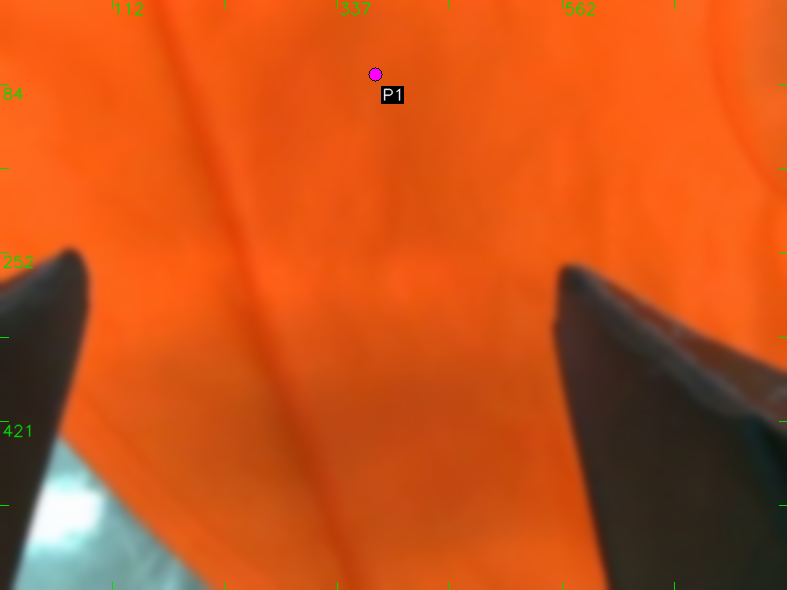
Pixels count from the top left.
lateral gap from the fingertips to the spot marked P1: 14 millimeters right
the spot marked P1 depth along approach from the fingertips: 177 millimeters
